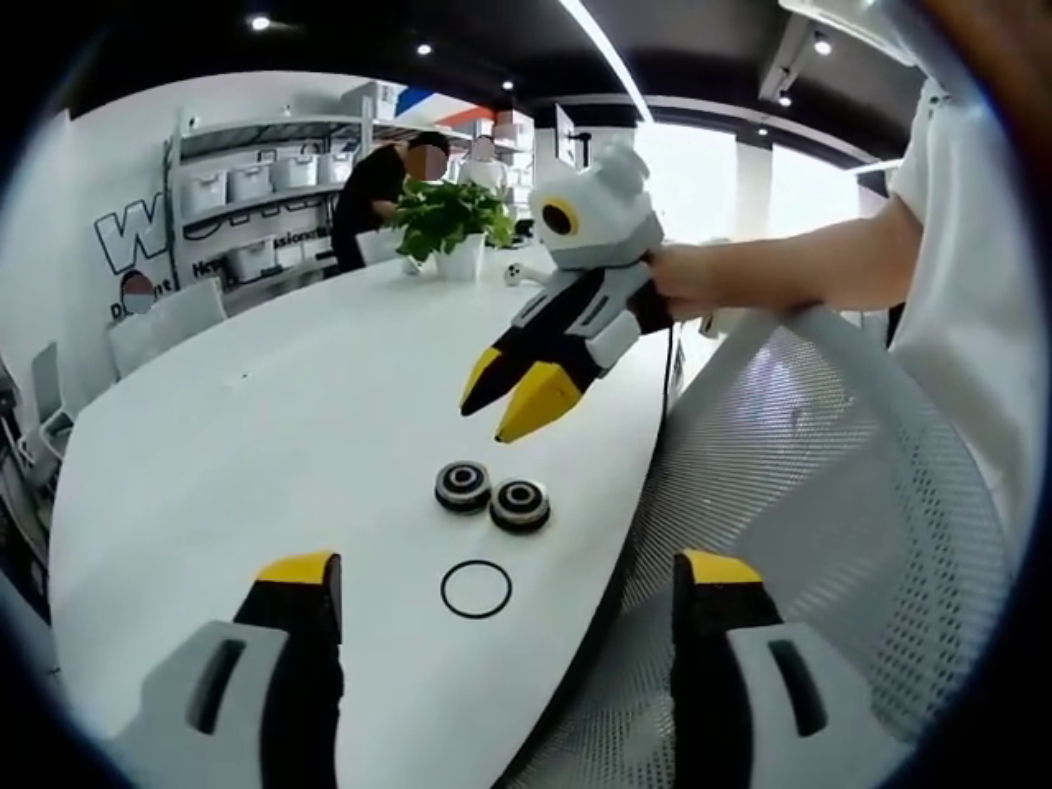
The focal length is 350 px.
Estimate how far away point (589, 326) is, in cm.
18.8
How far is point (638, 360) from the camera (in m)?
0.48
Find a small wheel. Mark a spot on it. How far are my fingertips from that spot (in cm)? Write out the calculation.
Where the fingertips would meet: pixel (528, 561), depth ~ 11.6 cm
Small wheel: pixel (462, 484), depth ~ 25.1 cm
Forward = object depth - fingertip depth = 25.1 - 11.6 = 13.5 cm
Right of the fingertips ~ -4.5 cm
Down from the fingertips ~ 0.4 cm
Distance = sqrt(forward**2 + right**2 + down**2) = sqrt(13.5**2 + (-4.5)**2 + 0.4**2) = 14.2 cm
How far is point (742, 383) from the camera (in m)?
0.27
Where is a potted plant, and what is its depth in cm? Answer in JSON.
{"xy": [447, 221], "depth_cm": 80.2}
